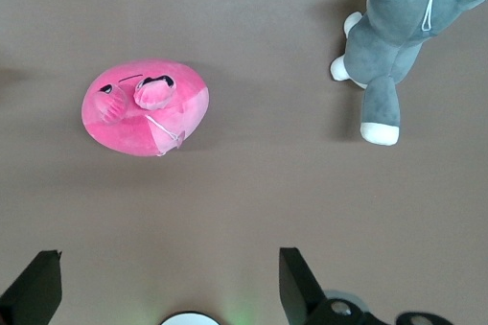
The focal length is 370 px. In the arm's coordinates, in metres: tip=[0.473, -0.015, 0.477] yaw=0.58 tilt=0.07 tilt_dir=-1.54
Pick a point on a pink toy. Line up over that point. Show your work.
Pink toy: pixel (145, 104)
Spot straight below the gripper: (195, 114)
Gap right in the picture ≈ -0.058 m
Gap up in the picture ≈ 0.027 m
Picture right, in the arm's axes = (cos(yaw), sin(yaw)) = (cos(0.58), sin(0.58)) = (0.836, 0.548)
Picture up, in the arm's axes = (-sin(yaw), cos(yaw)) = (-0.548, 0.836)
Move = gap right × picture right + gap up × picture up = -0.058 × (0.836, 0.548) + 0.027 × (-0.548, 0.836) = (-0.063, -0.009) m
Target = tip + move = (0.473, -0.015) + (-0.063, -0.009) = (0.410, -0.024) m
Distance to move = √((-0.063)² + (-0.009)²) = 0.064 m
Lined up already (within 0.02 m)? 0.064 ≥ 0.02, so no
